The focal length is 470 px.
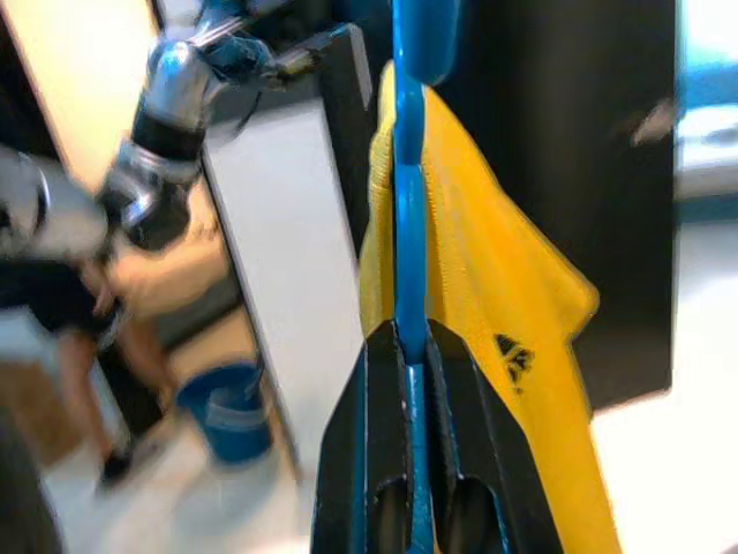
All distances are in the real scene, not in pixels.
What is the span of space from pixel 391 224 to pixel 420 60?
0.115ft

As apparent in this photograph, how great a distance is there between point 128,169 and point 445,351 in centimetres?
36.7

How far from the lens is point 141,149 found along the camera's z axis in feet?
1.217

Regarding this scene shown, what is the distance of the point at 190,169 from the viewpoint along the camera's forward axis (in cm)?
39.4

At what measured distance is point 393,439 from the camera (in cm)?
7.0

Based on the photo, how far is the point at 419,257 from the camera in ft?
0.321

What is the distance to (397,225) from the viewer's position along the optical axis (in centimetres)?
10.0

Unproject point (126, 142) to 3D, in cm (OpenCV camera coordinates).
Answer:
(-19.7, -10.3, 37.2)

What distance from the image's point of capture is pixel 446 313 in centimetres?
12.0

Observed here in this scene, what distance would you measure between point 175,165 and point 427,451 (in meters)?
0.371

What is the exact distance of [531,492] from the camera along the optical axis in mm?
66

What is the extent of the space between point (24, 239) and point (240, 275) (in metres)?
0.682

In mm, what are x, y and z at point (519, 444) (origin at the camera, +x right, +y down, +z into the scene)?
(23, 27, 72)

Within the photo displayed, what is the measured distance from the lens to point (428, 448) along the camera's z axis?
0.074m

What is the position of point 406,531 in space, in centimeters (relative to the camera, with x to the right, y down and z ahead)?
(0.5, 3.7, 6.5)

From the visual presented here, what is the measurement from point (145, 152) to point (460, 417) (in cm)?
37.6

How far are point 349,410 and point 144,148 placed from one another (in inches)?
14.35

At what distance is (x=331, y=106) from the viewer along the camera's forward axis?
874 millimetres
